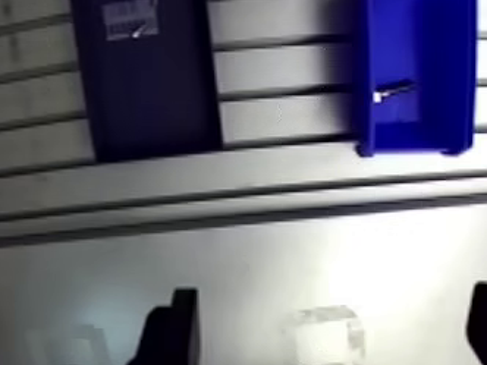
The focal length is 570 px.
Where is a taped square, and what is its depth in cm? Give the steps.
Position in the image: (326, 343)
Endpoints: (292, 348), (364, 334)
Size in the image = sqrt((364 - 292)**2 + (348 - 334)**2) = 73 px
Actual size ~ 8.5 cm
Depth = focal length * actual size / size in the image = 570 * 8.5 / 73 = 66.4 cm
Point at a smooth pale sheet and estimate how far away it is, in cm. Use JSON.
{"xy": [250, 276], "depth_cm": 60.0}
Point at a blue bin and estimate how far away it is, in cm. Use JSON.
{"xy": [427, 21], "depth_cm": 50.6}
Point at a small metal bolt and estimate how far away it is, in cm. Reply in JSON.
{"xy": [395, 91], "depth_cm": 52.8}
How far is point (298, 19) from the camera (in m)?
0.511
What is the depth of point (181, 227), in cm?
58.3
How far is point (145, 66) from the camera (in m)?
0.521
